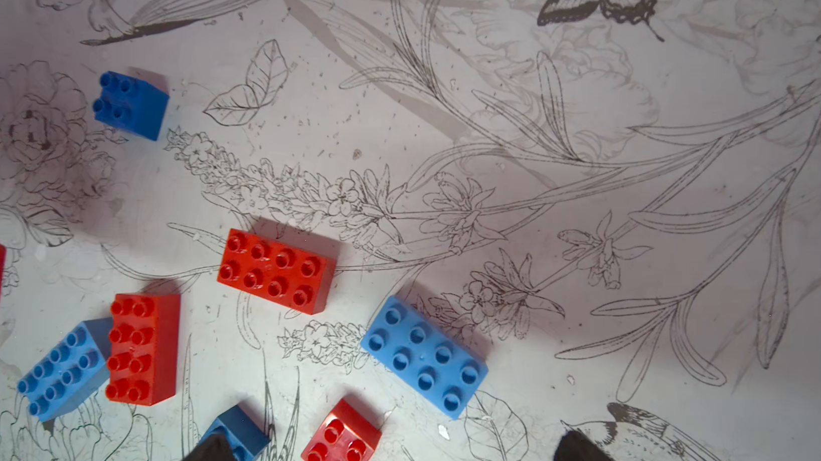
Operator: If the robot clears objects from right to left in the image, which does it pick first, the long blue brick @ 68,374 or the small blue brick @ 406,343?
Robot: the small blue brick
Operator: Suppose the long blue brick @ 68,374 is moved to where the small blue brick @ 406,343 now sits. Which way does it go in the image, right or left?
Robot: right
